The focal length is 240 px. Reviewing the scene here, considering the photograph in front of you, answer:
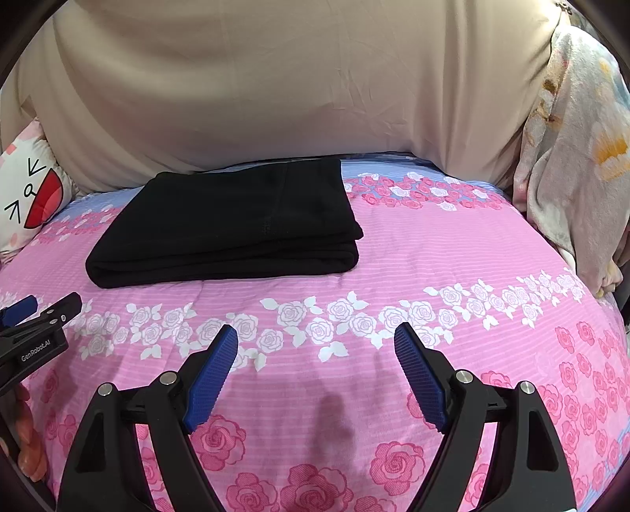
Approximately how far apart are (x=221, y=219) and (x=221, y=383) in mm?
164

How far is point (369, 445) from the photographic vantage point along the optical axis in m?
0.110

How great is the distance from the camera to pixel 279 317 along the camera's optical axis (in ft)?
0.609

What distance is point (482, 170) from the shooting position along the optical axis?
431mm

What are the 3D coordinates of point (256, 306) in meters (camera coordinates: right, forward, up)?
(-0.049, 0.193, -0.035)

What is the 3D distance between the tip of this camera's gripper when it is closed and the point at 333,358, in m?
0.043

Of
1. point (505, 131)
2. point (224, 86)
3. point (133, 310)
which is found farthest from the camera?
point (505, 131)

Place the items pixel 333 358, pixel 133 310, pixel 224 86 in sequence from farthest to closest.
pixel 224 86, pixel 133 310, pixel 333 358

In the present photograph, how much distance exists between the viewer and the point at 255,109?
1.109ft

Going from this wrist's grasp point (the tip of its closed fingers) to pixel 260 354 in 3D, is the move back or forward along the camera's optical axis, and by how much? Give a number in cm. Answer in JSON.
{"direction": "forward", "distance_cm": 3.1}

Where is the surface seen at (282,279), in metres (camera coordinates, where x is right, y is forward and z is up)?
(-0.031, 0.218, -0.013)

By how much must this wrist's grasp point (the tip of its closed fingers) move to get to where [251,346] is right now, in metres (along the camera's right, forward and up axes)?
(-0.049, 0.036, -0.023)

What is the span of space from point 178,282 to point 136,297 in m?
0.051

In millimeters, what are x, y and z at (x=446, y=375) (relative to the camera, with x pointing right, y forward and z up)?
(47, 72, -41)

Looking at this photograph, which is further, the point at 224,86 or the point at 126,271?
the point at 224,86

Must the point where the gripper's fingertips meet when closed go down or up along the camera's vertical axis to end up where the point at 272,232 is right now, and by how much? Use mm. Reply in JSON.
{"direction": "up", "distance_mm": 63}

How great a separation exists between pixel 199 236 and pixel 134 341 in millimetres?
111

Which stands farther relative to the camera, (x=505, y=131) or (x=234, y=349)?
(x=505, y=131)

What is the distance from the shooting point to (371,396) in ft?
0.448

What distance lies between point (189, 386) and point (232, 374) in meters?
0.088

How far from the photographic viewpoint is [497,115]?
1.080ft

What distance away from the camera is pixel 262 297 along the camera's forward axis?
0.659 ft

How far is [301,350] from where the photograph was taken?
0.164 metres

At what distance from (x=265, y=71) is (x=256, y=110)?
0.072 m

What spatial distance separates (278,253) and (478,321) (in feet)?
0.626

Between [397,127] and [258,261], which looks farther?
[397,127]

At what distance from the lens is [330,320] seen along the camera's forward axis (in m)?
0.185
